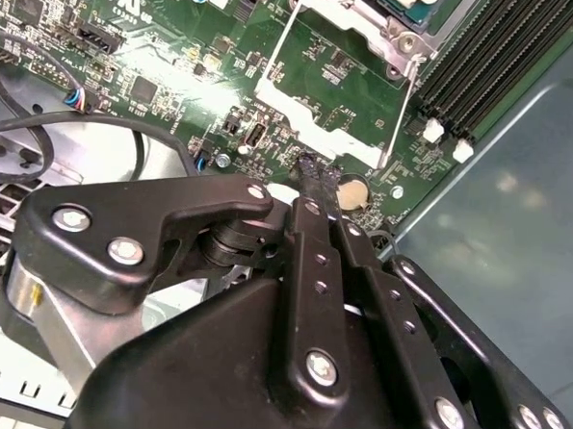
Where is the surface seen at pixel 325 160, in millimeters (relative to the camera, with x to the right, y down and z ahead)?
(22, -30, 211)

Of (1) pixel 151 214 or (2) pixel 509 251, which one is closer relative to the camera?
(1) pixel 151 214

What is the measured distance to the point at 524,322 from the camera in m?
0.14

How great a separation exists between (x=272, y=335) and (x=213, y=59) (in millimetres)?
148

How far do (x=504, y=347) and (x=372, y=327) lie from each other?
81 mm

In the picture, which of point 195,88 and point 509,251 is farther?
point 195,88

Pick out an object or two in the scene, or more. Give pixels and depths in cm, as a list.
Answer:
- cpu cover (303, 112): 19.5 cm

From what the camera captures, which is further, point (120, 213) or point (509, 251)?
point (509, 251)

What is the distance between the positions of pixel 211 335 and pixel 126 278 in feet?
0.06

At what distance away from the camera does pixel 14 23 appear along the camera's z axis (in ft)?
0.56

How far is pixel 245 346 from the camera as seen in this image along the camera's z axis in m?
0.07

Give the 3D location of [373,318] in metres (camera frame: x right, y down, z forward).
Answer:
(0.020, 0.024, 0.090)

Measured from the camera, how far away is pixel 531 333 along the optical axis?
13.4 centimetres

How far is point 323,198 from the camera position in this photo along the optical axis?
14.4 centimetres

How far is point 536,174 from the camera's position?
167 mm

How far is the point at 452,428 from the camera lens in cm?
6.3

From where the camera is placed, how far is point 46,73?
0.18 m

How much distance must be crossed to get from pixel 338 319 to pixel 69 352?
0.05 metres
